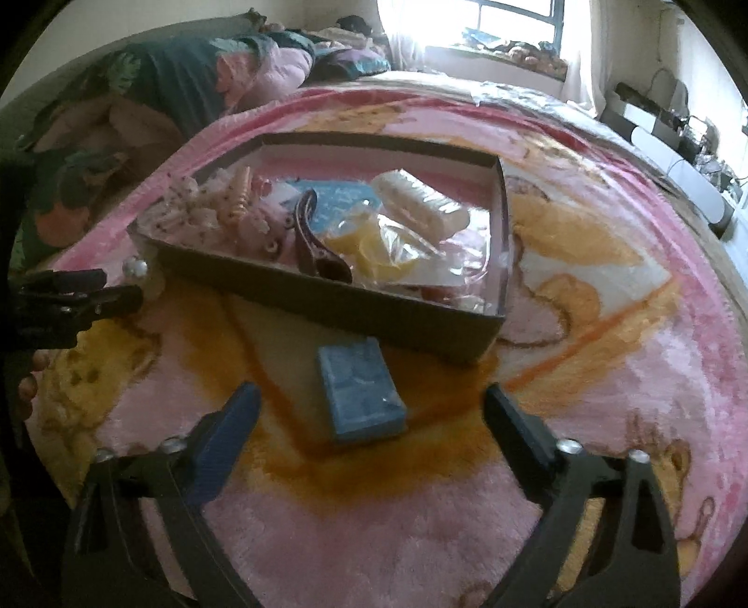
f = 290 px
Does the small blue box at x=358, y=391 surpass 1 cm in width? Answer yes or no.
Yes

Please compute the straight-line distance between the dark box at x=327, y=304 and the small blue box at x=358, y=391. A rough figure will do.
5 cm or so.

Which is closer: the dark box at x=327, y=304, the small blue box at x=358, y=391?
The small blue box is nearer.

